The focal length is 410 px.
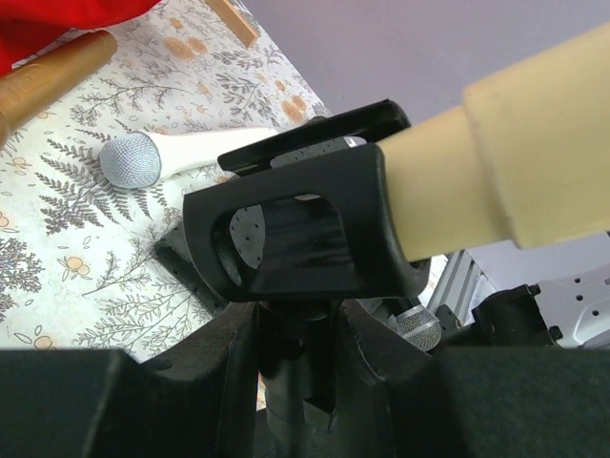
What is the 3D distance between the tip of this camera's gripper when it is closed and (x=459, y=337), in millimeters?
399

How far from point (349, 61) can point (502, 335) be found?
53.1 cm

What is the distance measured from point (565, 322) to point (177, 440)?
17.52 inches

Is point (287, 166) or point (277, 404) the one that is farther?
point (277, 404)

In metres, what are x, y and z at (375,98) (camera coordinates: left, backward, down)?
(-0.126, -0.740, -0.235)

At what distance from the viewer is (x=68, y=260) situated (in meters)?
0.290

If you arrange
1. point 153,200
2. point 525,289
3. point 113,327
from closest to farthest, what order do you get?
point 113,327 → point 153,200 → point 525,289

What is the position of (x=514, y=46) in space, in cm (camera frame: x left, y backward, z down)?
(-31.8, -61.9, -27.7)

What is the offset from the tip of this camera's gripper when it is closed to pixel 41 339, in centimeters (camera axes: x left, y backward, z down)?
(16.3, -10.5, 4.9)

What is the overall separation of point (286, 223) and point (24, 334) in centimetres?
23.5

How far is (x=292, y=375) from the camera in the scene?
0.372 feet

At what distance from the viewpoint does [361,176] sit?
74mm

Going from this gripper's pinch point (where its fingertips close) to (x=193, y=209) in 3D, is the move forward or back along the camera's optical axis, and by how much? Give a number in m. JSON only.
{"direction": "back", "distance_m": 0.058}

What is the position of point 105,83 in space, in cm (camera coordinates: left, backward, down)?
(19.8, -40.5, -14.4)

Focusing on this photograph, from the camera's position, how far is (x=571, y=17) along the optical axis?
0.577m

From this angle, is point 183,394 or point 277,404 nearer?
point 183,394

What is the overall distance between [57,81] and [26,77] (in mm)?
30

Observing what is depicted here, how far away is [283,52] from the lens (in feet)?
2.560

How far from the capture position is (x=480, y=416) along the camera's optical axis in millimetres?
32

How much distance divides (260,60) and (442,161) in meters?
0.636

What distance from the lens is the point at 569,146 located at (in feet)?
0.192

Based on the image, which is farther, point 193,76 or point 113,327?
point 193,76

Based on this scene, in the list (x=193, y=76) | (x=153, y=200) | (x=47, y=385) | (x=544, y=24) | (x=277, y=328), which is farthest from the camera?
(x=544, y=24)

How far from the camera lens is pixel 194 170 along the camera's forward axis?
1.379 feet

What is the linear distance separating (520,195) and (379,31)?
0.721 m

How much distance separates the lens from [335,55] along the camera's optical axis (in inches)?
29.26

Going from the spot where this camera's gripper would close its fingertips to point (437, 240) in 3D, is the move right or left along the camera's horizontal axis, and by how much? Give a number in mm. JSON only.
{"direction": "right", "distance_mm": 26}
